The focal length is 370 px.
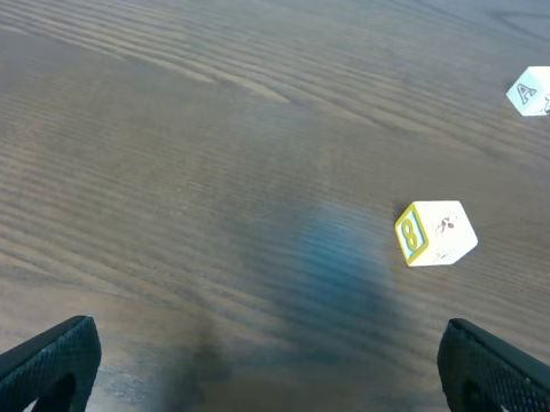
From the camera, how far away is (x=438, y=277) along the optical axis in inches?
9.00

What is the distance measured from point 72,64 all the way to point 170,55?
7.5 centimetres

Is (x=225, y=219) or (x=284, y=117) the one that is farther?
(x=284, y=117)

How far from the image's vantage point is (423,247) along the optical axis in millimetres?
212

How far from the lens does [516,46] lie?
0.406 m

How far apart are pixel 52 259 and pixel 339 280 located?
0.160m

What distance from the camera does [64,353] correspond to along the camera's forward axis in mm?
80

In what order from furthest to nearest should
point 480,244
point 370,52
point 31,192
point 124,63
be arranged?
point 370,52 → point 124,63 → point 480,244 → point 31,192

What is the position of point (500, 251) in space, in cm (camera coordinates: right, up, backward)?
(14.8, -3.0, -24.7)

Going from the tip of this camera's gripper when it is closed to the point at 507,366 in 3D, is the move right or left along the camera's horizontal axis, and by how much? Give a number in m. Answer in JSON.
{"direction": "right", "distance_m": 0.047}

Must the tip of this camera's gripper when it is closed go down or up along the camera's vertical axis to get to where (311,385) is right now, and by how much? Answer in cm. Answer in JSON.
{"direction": "down", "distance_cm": 5.4}

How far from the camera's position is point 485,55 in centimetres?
38.4

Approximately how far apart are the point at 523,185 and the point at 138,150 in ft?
0.930

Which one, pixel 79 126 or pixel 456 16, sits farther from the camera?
pixel 456 16

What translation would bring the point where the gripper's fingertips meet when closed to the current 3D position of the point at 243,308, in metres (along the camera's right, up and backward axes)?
(-0.014, -0.021, -0.104)

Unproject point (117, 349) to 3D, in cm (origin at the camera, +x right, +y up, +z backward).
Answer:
(-7.7, -7.0, -17.8)

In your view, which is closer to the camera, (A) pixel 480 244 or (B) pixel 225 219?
(B) pixel 225 219

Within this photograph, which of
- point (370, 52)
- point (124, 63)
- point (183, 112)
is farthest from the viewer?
point (370, 52)

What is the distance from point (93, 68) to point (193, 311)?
0.211 metres

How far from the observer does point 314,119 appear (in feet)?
0.951

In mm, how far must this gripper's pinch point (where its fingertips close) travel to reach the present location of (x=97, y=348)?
45

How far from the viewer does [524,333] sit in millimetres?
217

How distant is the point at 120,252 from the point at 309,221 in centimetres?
11.3

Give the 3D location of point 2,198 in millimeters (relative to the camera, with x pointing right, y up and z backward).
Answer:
(-159, 4, -212)

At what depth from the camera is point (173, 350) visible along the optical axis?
181mm

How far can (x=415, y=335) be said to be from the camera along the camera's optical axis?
0.205m

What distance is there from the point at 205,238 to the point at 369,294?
0.100 metres
